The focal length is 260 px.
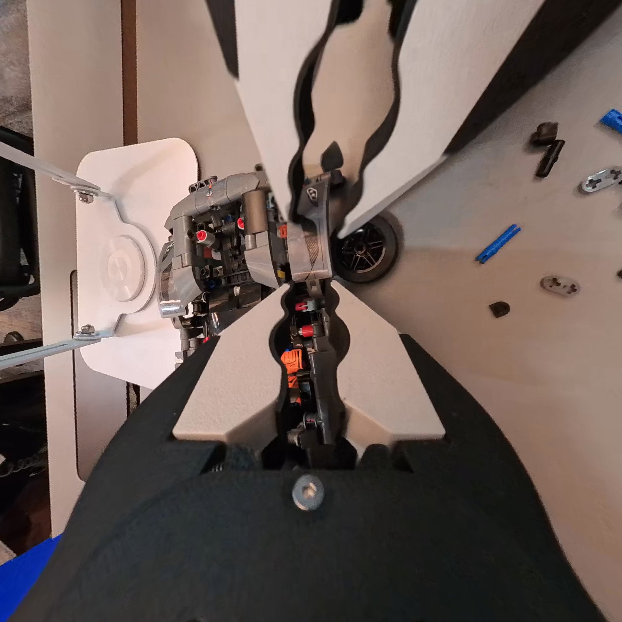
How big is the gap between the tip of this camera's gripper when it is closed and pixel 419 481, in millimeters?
114

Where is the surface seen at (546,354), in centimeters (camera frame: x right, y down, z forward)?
(12.6, 2.3, 13.9)

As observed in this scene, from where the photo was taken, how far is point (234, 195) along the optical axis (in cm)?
15.1

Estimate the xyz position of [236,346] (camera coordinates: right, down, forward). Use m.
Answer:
(-0.025, 0.012, 0.090)

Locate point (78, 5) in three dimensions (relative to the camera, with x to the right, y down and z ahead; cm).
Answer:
(-22.8, -30.1, 25.7)

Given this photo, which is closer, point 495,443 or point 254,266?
point 495,443

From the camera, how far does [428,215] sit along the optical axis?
6.14 inches

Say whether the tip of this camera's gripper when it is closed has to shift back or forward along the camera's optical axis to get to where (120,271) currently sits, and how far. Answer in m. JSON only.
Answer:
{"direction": "forward", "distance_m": 0.095}

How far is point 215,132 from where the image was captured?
0.209m

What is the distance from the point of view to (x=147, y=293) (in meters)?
0.241

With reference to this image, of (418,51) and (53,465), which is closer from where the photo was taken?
(418,51)

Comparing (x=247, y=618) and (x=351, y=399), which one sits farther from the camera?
(x=351, y=399)

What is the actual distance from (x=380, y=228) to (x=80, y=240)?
1.030ft

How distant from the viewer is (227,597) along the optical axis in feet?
0.125

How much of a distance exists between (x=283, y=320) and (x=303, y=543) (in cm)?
6.9

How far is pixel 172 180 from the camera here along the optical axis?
225mm

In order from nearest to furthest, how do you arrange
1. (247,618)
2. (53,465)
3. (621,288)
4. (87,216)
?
(247,618), (621,288), (87,216), (53,465)

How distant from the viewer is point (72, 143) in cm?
27.8

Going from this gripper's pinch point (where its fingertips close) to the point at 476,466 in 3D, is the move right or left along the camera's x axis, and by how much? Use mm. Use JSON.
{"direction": "right", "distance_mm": 36}

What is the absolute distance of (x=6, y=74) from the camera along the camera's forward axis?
160.2 centimetres

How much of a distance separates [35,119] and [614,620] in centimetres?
63.0

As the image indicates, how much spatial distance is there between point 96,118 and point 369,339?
35.2cm

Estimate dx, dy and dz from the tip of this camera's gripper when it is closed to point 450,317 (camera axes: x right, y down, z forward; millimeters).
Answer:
(83, 20, 4)

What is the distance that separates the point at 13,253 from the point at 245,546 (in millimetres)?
1181

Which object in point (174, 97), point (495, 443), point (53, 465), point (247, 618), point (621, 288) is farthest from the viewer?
point (53, 465)

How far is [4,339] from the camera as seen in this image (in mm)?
1872

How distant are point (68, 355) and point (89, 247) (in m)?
0.138
